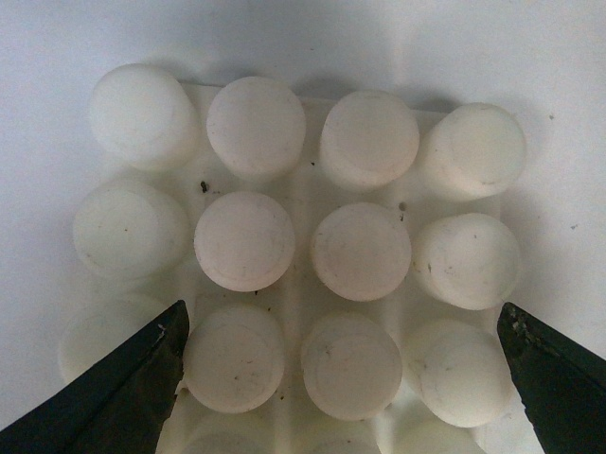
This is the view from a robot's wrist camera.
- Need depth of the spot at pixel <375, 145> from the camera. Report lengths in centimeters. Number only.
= 10.0
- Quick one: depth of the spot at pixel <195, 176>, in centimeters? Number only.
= 11.2
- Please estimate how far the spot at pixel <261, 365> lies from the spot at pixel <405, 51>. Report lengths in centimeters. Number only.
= 11.8
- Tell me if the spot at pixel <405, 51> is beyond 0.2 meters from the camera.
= No
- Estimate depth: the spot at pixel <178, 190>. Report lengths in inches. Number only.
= 4.4
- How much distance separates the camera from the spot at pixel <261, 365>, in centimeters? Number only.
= 9.3
